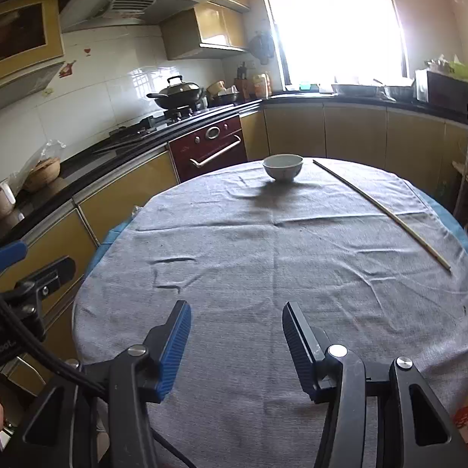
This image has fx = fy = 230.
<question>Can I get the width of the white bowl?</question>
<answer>10.4 cm</answer>
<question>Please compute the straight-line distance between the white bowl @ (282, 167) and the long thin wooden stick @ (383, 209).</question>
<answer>27.4 cm</answer>
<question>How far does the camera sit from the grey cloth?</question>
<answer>39.0 cm</answer>
